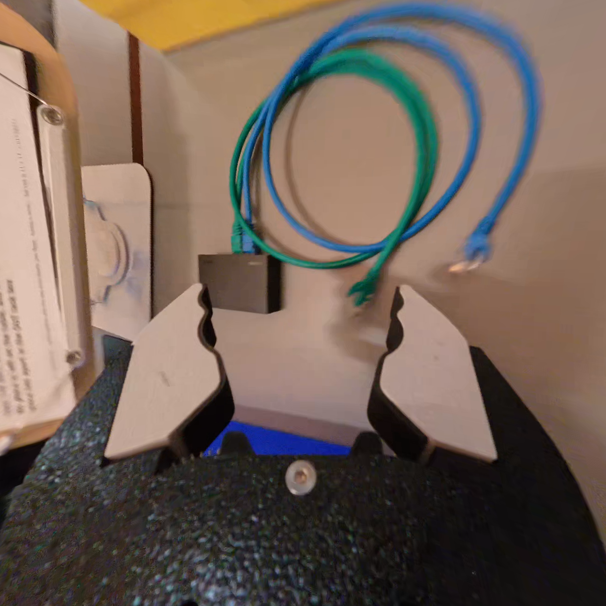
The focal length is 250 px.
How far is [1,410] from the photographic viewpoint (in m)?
0.200

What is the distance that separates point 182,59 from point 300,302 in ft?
0.922

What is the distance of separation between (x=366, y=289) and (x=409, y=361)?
11.2 cm

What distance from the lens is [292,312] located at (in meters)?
0.242

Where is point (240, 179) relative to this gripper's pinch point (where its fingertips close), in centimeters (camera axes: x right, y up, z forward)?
(-5.7, 10.3, 9.0)

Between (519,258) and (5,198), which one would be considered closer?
(519,258)

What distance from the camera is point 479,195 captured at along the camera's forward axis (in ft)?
0.558

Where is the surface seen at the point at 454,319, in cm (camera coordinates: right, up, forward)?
(11.0, -1.2, 18.5)

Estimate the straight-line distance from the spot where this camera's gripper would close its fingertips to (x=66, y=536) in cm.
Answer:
11.9

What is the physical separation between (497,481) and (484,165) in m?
0.189

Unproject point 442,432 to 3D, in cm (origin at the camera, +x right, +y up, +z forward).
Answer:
(3.3, -3.1, 6.0)

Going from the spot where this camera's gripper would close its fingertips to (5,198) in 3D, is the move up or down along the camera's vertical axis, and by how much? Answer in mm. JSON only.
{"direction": "up", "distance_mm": 67}

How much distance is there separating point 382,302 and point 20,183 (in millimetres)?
293

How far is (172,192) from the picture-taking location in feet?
0.956

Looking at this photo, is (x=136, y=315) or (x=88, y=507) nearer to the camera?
(x=88, y=507)

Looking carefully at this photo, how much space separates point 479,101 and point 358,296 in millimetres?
148

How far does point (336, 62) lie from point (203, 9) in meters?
0.130

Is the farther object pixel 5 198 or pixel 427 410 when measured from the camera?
pixel 5 198

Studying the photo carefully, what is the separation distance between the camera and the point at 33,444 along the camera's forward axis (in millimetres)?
1331

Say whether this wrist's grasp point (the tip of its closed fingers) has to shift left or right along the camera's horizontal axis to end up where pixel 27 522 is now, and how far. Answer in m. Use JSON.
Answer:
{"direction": "left", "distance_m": 0.050}

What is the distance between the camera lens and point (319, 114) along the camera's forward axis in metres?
0.210

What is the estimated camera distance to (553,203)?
0.155 meters

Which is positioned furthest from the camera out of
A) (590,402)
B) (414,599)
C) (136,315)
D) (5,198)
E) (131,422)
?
(136,315)

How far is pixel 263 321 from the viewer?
25.8 centimetres

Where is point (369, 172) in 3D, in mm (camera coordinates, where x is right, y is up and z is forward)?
(52, 102, 199)

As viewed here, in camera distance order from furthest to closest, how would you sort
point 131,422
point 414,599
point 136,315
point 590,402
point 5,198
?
point 136,315 > point 5,198 > point 590,402 > point 131,422 > point 414,599

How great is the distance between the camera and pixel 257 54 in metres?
0.228
